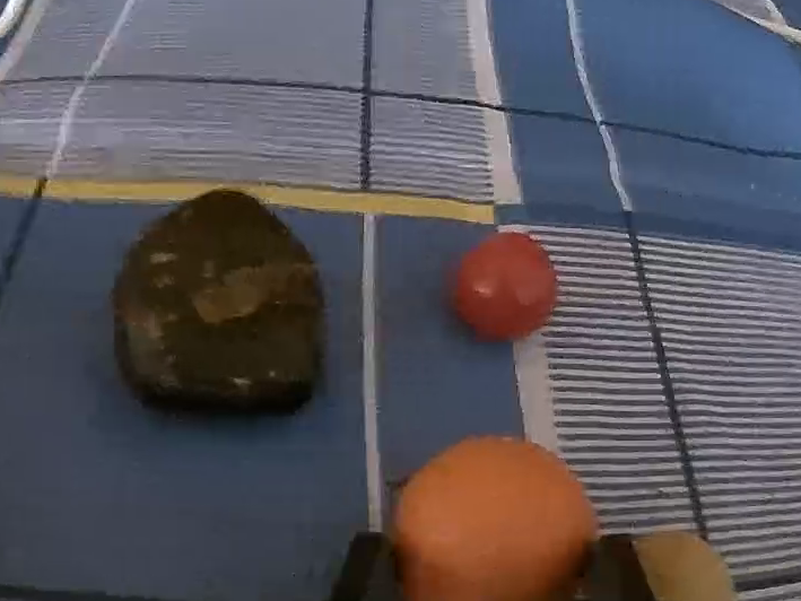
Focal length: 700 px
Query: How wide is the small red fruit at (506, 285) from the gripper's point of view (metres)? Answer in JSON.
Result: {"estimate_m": 0.027}
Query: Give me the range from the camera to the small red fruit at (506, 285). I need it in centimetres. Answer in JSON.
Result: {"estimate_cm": 16.3}
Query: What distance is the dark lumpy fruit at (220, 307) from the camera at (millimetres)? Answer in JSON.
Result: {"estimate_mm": 132}
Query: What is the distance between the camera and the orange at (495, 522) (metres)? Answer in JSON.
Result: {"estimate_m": 0.115}
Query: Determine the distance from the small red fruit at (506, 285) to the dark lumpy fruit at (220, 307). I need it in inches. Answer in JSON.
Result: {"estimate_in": 2.6}
